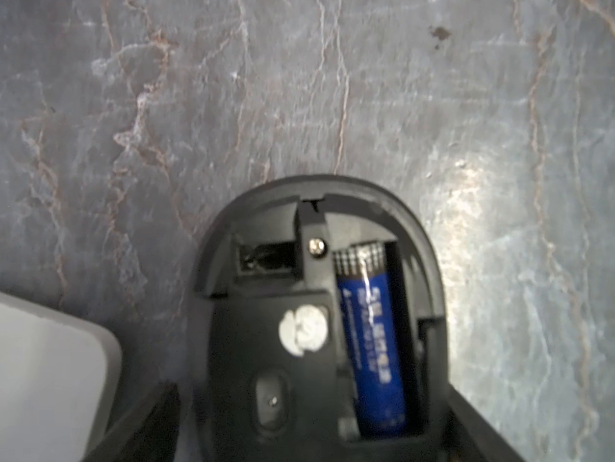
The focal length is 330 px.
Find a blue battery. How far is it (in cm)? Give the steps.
Location: (376, 380)
Edges: (347, 343), (395, 337)
Size in pixels = √((395 − 347)² + (343 − 337)²) = 48 px
True size ≈ 1.2 cm
Distance from the camera = focal length × true size / size in pixels = 330 × 1.2 / 48 = 8.2 cm
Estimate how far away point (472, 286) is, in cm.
10.0
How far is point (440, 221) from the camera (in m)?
0.102
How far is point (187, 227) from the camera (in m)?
0.105
